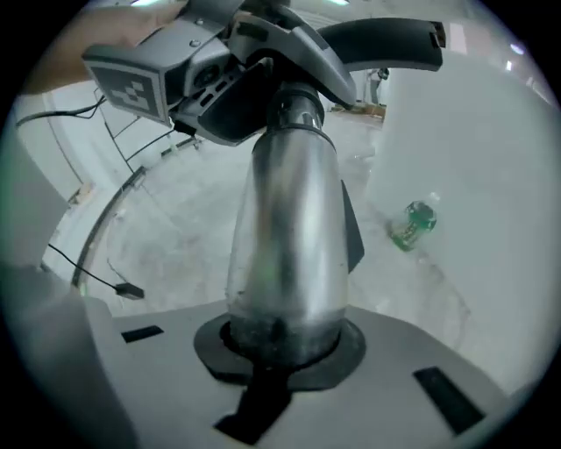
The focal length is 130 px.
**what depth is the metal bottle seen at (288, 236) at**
Estimated at 0.068 m.

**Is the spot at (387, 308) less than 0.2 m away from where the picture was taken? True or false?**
False

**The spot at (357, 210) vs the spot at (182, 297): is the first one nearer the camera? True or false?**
False

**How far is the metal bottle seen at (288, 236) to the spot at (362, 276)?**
About 0.368 m.

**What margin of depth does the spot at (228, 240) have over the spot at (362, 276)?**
By about 0.141 m.

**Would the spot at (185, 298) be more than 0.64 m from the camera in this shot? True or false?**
False

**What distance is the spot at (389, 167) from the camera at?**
I'd estimate 0.367 m.

